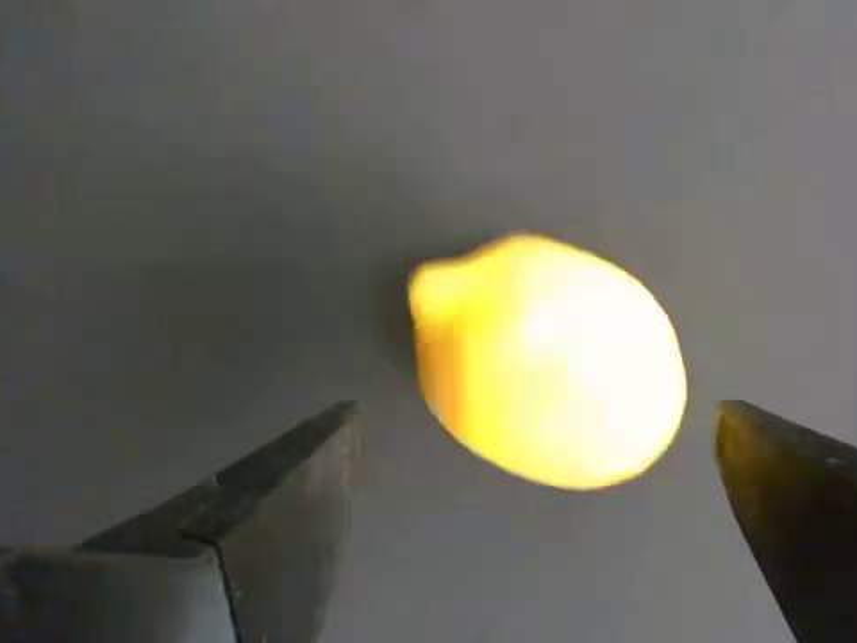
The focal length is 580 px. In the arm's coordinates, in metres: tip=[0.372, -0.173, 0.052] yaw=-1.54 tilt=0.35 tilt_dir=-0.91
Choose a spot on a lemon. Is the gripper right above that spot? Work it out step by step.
Lemon: pixel (547, 349)
Where the gripper would land: (527, 410)
Error right in the picture ≈ 0.004 m
Error up in the picture ≈ 0.012 m
Picture right, in the arm's axes = (cos(yaw), sin(yaw)) = (cos(-1.54), sin(-1.54)) = (0.031, -1.000)
Picture up, in the arm's axes = (-sin(yaw), cos(yaw)) = (1.000, 0.031)
Move = error right * picture right + error up * picture up = 0.004 * (0.031, -1.000) + 0.012 * (1.000, 0.031) = (0.012, -0.004) m
Goal = tip + move = (0.372, -0.173) + (0.012, -0.004) = (0.384, -0.177) m
Length of the move = sqrt(0.012^2 + (-0.004)^2) = 0.013 m
Lined up (within 0.02 m)? 0.013 < 0.02, so yes
